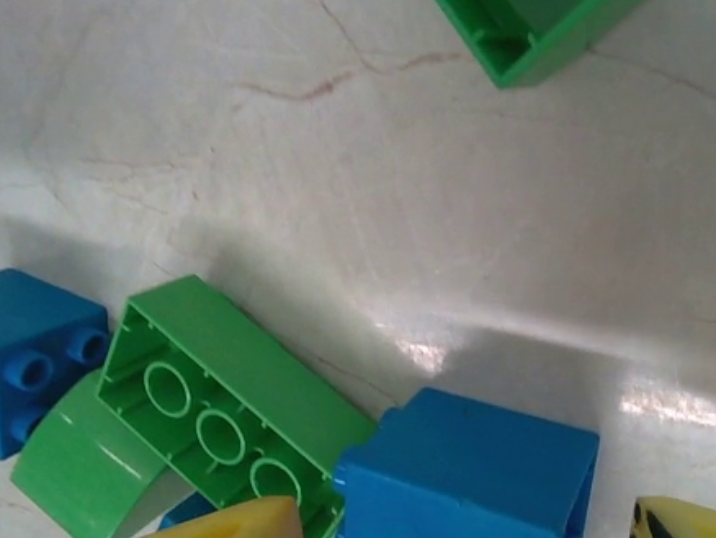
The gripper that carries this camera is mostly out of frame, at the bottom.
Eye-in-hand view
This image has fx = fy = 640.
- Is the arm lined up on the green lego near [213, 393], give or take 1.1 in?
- no
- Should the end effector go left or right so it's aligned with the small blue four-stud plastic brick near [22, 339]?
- left
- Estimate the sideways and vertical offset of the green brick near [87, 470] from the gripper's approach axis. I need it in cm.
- 8.9 cm left, 3.3 cm down
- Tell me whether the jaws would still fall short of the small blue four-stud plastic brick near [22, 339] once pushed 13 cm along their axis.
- no
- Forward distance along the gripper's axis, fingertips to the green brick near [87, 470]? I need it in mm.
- about 48 mm
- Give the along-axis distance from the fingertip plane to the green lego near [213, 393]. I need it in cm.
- about 4.8 cm
